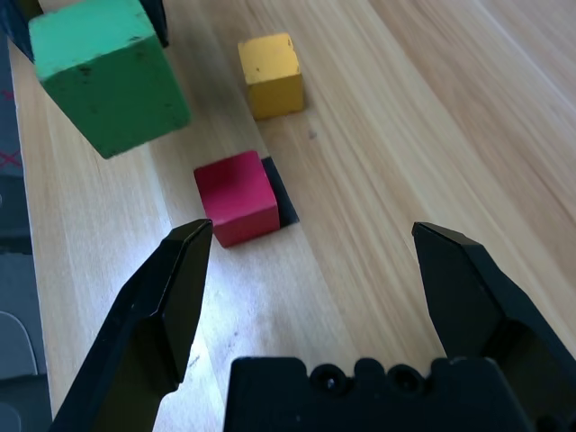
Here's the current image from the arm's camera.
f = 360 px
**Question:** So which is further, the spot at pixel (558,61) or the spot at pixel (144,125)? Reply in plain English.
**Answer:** The spot at pixel (558,61).

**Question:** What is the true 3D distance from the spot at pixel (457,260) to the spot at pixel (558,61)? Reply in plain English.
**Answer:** That's roughly 0.278 m.

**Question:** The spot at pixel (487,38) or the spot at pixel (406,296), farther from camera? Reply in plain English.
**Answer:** The spot at pixel (487,38).

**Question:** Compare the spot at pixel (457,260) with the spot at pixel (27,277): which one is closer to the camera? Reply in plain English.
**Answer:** It looks like the spot at pixel (457,260) is nearer.

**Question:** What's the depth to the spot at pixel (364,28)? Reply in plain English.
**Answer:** Roughly 0.309 m.

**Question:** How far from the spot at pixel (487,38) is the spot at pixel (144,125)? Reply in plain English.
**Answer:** I'd say 0.295 m.

